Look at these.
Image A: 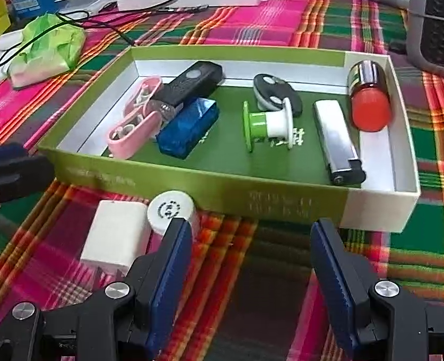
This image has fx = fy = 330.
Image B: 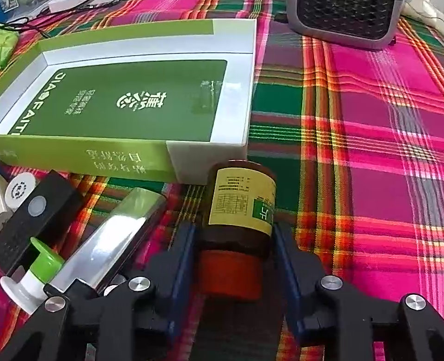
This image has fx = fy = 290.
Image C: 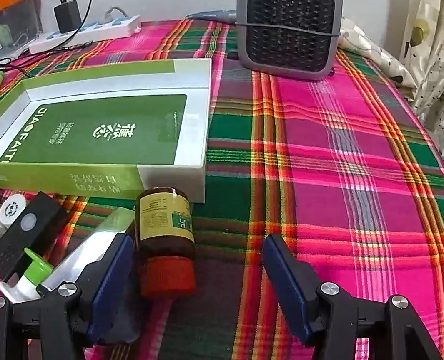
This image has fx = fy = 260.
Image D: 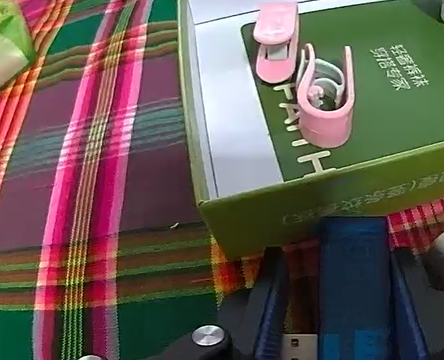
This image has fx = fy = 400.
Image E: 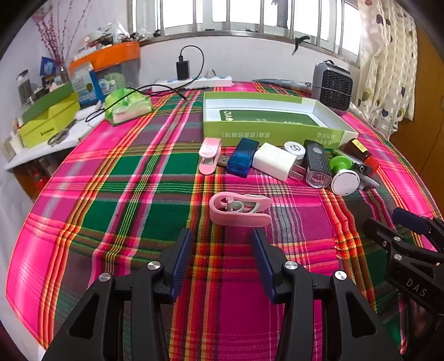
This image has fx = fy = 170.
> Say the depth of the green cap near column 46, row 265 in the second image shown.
4.3 inches
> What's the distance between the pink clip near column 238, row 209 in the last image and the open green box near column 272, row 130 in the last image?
4.6 inches
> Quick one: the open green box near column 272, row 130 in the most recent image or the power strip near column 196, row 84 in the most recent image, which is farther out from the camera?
the power strip
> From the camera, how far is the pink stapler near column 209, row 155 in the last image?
6.2 inches
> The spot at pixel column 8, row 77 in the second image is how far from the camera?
8.2 inches
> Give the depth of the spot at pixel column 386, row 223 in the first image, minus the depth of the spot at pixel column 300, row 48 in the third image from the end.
-3.4 inches
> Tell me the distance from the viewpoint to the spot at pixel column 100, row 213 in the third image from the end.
6.2 inches
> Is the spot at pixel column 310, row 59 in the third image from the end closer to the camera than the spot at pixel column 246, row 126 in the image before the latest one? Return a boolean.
false
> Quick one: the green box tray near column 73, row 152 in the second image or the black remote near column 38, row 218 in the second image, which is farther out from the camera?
the green box tray
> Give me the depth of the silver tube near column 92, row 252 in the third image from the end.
4.6 inches
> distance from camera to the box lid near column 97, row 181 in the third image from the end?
5.9 inches
